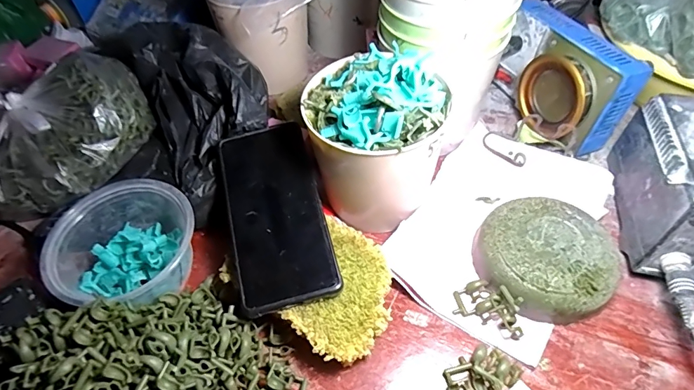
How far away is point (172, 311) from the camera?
11.88 inches

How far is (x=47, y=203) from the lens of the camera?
0.38 metres

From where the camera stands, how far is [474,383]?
30.0 centimetres

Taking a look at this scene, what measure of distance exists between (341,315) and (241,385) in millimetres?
91

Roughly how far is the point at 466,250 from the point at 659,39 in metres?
0.27

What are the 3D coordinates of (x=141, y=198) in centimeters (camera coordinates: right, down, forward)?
(-18.4, 0.4, 36.4)

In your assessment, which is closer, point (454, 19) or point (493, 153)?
point (454, 19)

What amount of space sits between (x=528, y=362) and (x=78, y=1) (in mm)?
855

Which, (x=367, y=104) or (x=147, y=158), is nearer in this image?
(x=367, y=104)

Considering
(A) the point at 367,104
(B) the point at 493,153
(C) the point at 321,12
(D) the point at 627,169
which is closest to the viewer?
(A) the point at 367,104

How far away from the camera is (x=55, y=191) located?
375 millimetres

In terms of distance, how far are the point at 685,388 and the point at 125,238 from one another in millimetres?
441

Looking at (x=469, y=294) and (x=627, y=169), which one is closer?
(x=469, y=294)

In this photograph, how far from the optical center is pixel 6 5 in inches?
22.14

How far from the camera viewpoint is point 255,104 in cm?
38.8

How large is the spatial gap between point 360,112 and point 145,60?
0.26 metres

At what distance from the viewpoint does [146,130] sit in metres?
0.41

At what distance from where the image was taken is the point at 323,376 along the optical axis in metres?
0.31

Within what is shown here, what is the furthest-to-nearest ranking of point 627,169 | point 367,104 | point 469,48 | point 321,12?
point 321,12 > point 627,169 > point 469,48 > point 367,104

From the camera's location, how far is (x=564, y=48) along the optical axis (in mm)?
409

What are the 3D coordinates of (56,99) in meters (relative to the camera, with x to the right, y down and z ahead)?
(-0.272, -0.089, 0.378)

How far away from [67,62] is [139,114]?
7.6cm

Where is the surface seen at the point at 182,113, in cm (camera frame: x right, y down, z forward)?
(-17.1, -8.4, 42.3)
